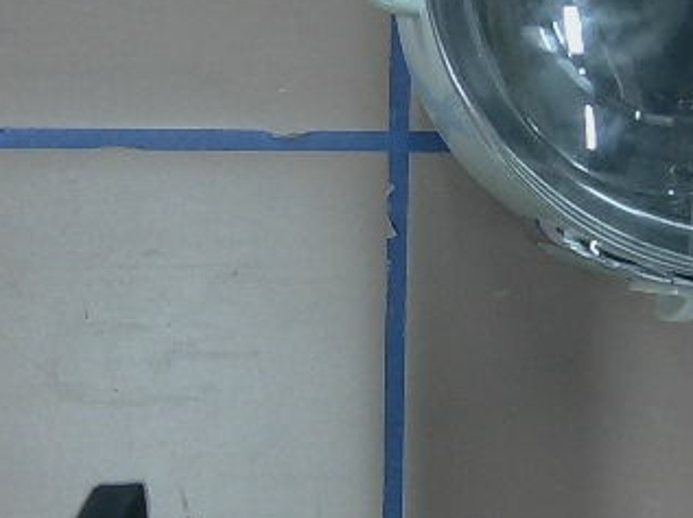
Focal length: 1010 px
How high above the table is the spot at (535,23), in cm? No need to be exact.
13
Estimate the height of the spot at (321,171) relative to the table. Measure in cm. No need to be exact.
0
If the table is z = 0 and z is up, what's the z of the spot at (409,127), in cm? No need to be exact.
0
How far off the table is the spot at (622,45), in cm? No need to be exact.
13
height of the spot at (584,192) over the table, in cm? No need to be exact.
14
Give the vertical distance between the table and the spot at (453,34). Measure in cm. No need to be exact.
14
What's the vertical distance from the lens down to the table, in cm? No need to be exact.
49
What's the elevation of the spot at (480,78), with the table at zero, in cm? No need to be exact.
14
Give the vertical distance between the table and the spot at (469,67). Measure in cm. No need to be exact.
14
